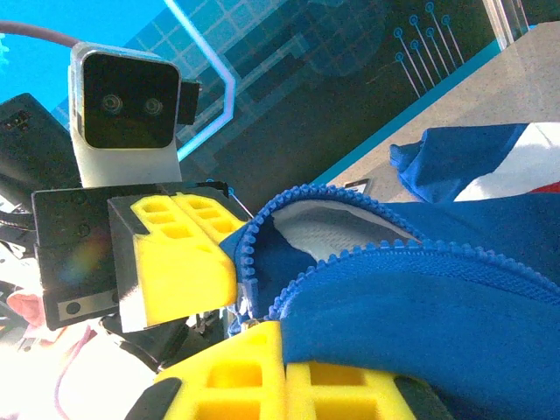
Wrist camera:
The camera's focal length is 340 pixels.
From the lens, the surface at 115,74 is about 5.6 in away.
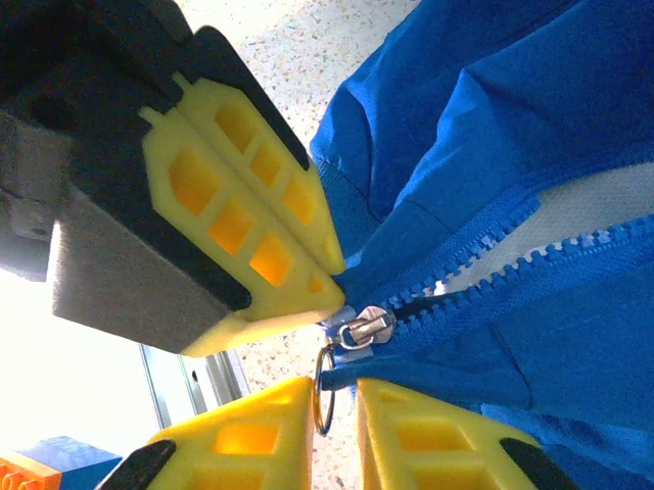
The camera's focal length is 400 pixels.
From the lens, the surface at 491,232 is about 4.0 in away.
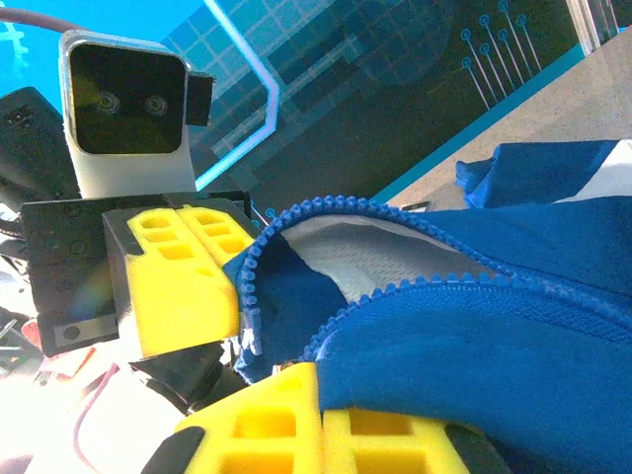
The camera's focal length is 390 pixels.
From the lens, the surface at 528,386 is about 2.5 in away.
